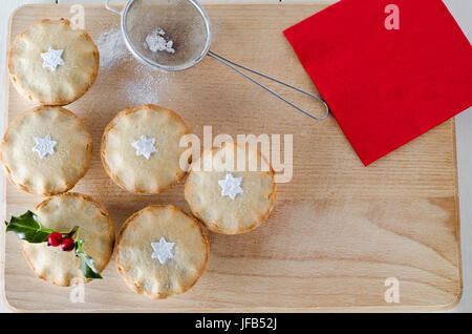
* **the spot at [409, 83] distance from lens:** 59.3 cm
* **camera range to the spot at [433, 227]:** 58.5 cm
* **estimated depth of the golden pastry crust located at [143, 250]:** 55.0 cm
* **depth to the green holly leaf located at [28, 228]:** 52.6 cm
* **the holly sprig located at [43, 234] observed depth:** 52.9 cm
